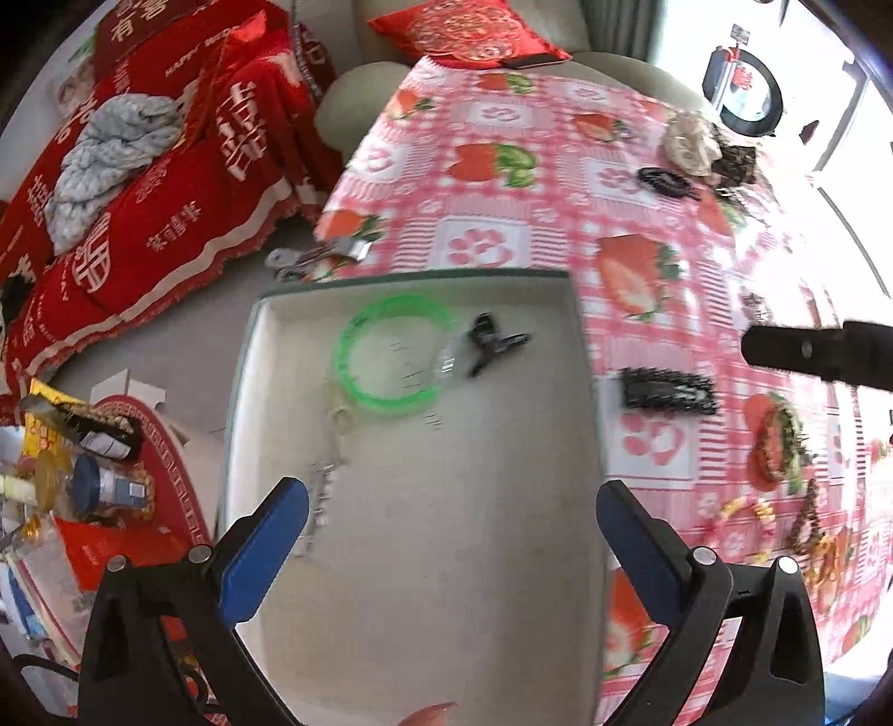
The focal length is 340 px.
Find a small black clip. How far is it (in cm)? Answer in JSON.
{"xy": [485, 334], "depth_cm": 19.9}
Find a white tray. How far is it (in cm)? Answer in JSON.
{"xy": [451, 576], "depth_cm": 16.7}
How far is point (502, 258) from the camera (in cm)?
24.2
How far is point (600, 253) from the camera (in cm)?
23.8
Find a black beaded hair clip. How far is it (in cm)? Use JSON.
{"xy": [658, 389], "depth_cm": 19.2}
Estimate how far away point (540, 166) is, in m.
0.280
